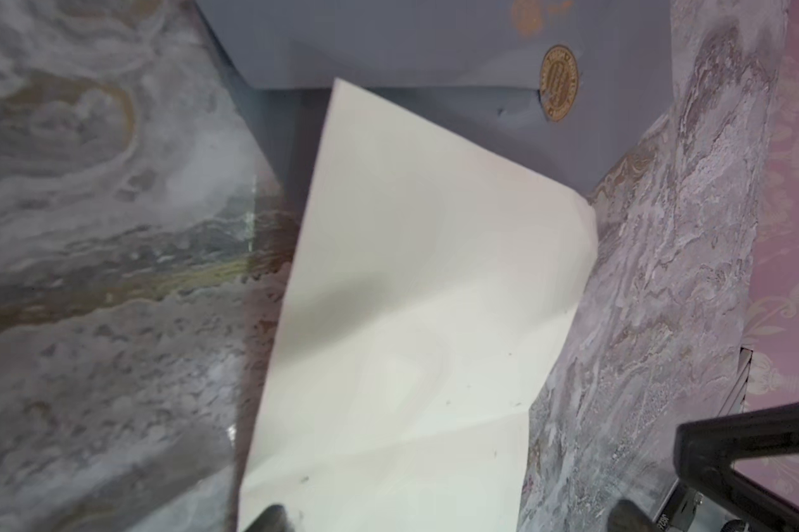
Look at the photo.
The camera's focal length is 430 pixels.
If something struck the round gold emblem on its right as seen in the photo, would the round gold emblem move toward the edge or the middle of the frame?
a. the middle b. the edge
a.
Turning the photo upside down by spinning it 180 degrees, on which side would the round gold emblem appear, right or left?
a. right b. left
b.
